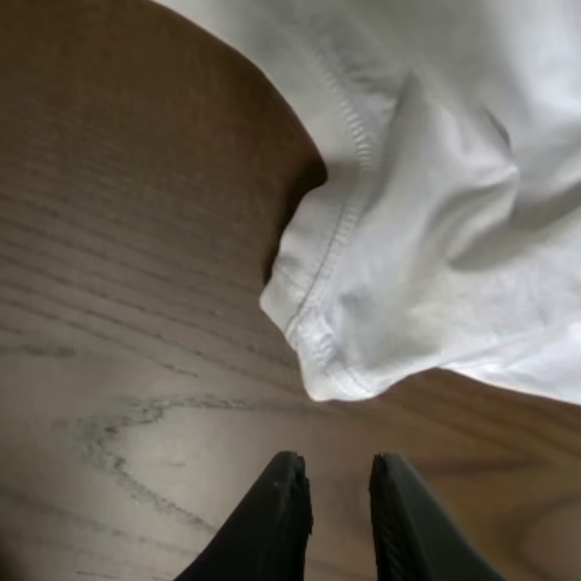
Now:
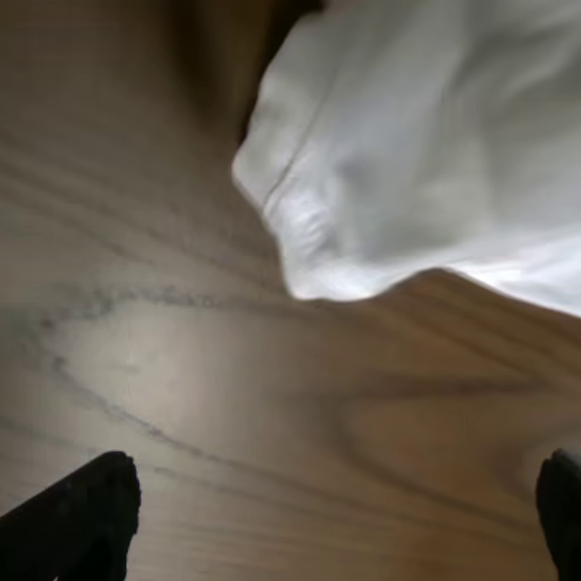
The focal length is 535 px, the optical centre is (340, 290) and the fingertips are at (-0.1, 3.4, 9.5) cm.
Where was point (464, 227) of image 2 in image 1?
[440, 339]
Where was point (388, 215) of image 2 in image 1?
[383, 332]
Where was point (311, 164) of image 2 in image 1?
[321, 297]
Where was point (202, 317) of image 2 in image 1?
[237, 418]
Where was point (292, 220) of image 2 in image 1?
[308, 340]
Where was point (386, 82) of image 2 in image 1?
[374, 233]
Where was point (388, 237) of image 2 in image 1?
[384, 349]
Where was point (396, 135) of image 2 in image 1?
[383, 273]
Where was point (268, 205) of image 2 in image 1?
[288, 330]
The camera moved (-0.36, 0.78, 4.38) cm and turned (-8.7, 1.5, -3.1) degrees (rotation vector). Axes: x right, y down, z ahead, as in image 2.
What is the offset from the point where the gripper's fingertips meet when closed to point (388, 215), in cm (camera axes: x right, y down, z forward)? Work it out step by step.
Same point in image 1: (383, 332)
Lens distortion: small
With the camera's turn undone = (383, 332) rotated by (8.7, -1.5, 3.1) degrees = (369, 253)
Disparity in y = 253 - 215 = 38 px
Pixels from centre = 253 - 290 = -37 px
Depth = (focal length * move down - pixels from centre * move ahead) / disparity = (535 * 0.78 - (-37) * 4.38) / 38 = (417.3 - (-162.06)) / 38 = 579.36 / 38 = 15.2 cm
Right of the camera = (x - centre x) * depth / focal length = (388 - 340) * 15.2 / 535 = 1.4 cm
Down from the camera = (y - centre y) * depth / focal length = (215 - 290) * 15.2 / 535 = -2.1 cm
Offset = (right, down, depth) - fingertips = (1.4, -2.1, 15.2) - (-0.1, 3.4, 9.5) = (1.5, -5.5, 5.7) cm
Between the fingers? no
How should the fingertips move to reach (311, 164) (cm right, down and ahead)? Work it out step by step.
Same point in image 1: (321, 297)
Lens distortion: small
With the camera's turn undone = (321, 297) rotated by (8.7, -1.5, 3.1) degrees = (309, 214)
Disparity in y = 214 - 164 = 50 px
Pixels from centre = 214 - 290 = -76 px
Depth = (focal length * move down - pixels from centre * move ahead) / disparity = (535 * 0.78 - (-76) * 4.38) / 50 = (417.3 - (-332.88)) / 50 = 750.18 / 50 = 15.0 cm
Right of the camera = (x - centre x) * depth / focal length = (311 - 340) * 15.0 / 535 = -0.8 cm
Down from the camera = (y - centre y) * depth / focal length = (164 - 290) * 15.0 / 535 = -3.5 cm
Offset = (right, down, depth) - fingertips = (-0.8, -3.5, 15.0) - (-0.1, 3.4, 9.5) = (-0.7, -6.9, 5.5) cm
Between the fingers? no
